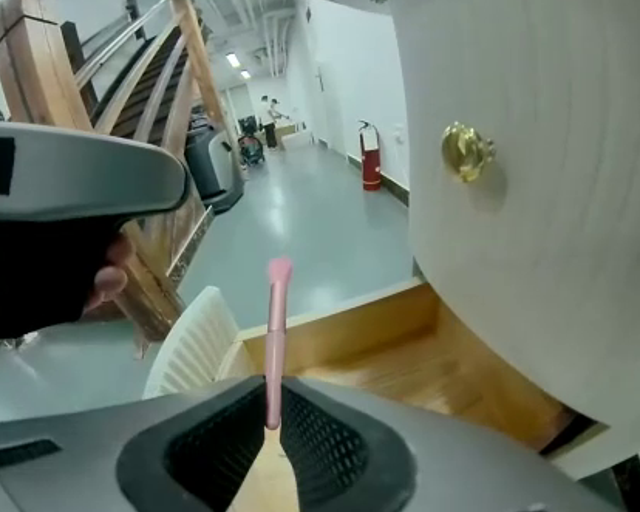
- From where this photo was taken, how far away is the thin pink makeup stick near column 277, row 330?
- approximately 116 mm
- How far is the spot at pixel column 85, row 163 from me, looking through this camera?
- approximately 54 mm
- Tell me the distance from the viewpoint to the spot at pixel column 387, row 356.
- approximately 328 mm
